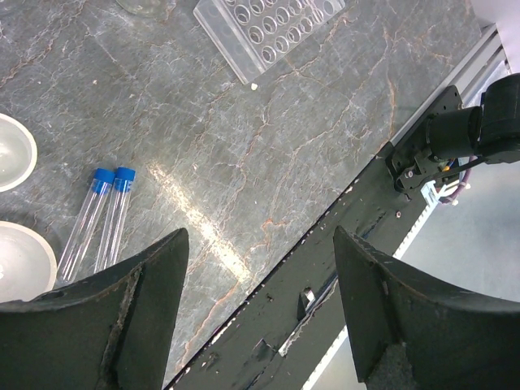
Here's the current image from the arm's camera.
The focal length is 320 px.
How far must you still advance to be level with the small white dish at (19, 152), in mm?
Around 65 millimeters to go.
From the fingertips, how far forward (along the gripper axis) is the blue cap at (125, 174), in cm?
Roughly 8.0 centimeters.
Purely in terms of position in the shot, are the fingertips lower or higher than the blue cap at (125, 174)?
In the shot, the fingertips appear lower than the blue cap at (125, 174).
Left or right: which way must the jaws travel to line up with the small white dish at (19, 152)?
It's left for the small white dish at (19, 152).
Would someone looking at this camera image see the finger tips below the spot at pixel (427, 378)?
No.
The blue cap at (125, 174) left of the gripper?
yes
